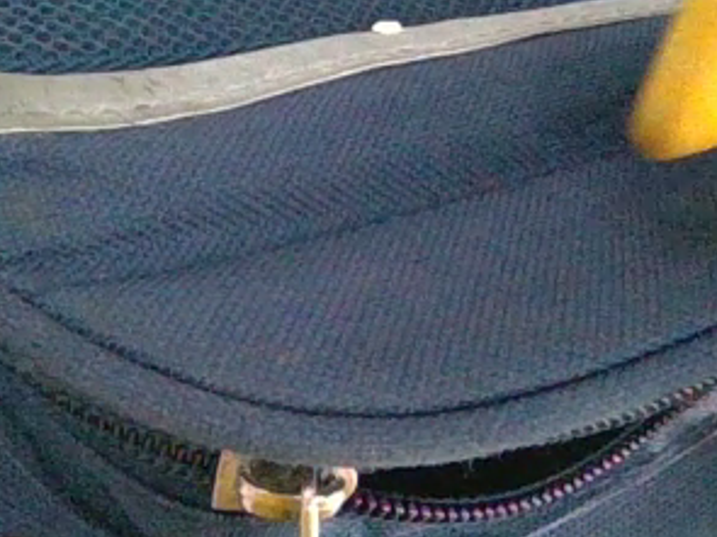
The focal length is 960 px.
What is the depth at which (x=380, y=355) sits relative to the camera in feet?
0.298

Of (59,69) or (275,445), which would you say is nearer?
(275,445)

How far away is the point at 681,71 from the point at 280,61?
0.045m

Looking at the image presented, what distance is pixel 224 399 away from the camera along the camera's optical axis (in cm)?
8.4

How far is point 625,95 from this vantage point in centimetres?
12.5

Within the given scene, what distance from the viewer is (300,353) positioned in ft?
0.293

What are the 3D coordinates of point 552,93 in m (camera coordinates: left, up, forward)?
(-0.024, 0.022, 0.122)

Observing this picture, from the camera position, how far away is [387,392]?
87mm

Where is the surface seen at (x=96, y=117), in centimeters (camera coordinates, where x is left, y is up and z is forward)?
(2.8, 1.6, 10.1)

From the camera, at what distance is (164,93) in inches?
4.16

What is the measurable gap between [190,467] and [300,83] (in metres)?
0.046

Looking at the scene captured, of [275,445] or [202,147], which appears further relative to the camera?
[202,147]

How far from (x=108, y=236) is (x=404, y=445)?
3.6 cm

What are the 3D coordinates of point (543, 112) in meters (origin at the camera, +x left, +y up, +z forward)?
(-0.023, 0.019, 0.120)

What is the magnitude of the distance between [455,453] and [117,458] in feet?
0.125

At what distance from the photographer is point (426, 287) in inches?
3.89

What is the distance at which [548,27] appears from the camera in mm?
129

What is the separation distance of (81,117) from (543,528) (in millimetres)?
72

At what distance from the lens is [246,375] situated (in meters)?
0.086

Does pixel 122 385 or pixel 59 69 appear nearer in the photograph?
pixel 122 385

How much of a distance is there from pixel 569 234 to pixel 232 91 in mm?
41
